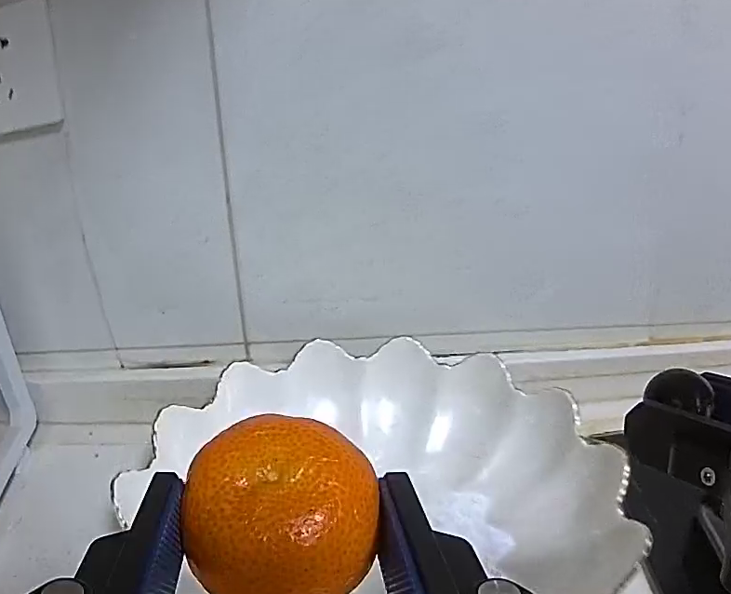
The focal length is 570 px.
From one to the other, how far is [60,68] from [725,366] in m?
0.597

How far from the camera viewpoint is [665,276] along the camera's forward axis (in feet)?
1.412

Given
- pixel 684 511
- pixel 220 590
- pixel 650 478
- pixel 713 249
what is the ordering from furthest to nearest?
pixel 713 249
pixel 650 478
pixel 684 511
pixel 220 590

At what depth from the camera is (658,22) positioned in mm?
337

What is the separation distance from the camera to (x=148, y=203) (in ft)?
1.210

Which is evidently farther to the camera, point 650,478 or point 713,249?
point 713,249

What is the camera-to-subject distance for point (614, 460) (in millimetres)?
300

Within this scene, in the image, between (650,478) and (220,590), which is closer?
(220,590)

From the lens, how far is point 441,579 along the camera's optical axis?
0.077 m

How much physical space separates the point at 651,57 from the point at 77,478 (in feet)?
1.714

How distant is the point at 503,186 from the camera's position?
0.387m

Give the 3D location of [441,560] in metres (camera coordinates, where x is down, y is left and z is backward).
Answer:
(0.041, -0.013, -0.082)

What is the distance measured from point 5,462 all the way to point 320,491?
1.190ft

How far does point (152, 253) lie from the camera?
386 millimetres

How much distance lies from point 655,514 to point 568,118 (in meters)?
0.275

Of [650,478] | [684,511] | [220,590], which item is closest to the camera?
[220,590]

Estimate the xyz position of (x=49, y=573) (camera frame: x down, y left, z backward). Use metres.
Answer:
(0.175, 0.195, -0.290)

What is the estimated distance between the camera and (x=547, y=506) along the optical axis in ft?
1.070

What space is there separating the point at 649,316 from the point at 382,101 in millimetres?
285

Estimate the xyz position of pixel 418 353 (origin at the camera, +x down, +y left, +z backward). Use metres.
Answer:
(0.040, -0.038, -0.407)

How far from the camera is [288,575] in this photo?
0.311ft

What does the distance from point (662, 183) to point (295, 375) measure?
0.315 metres
